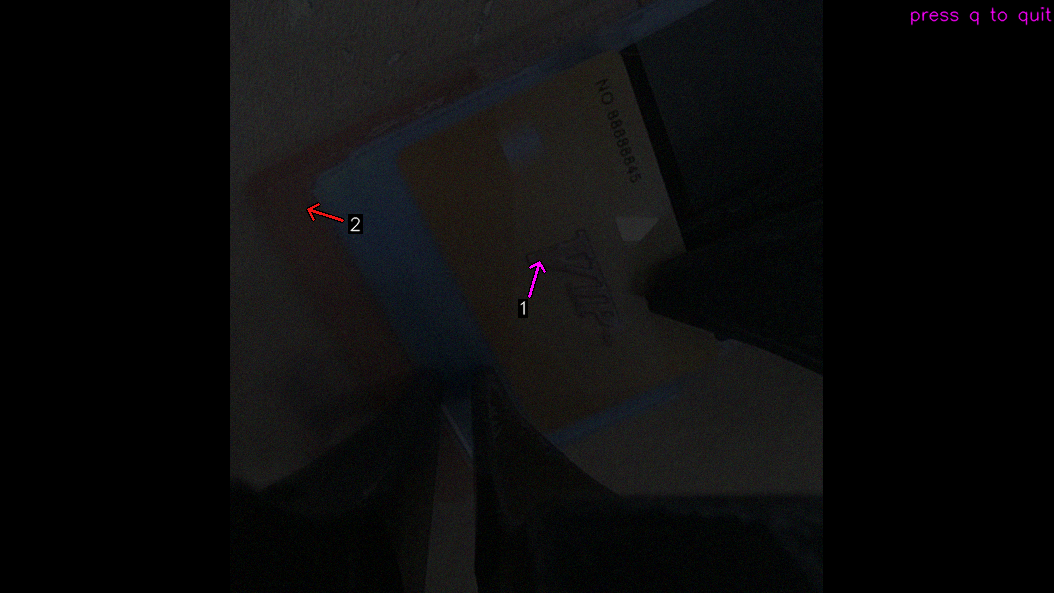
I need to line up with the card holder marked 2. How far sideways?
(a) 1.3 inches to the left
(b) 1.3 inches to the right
a

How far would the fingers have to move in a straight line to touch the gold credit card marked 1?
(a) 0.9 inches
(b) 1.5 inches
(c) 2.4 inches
b

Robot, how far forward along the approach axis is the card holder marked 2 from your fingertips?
0.9 inches.

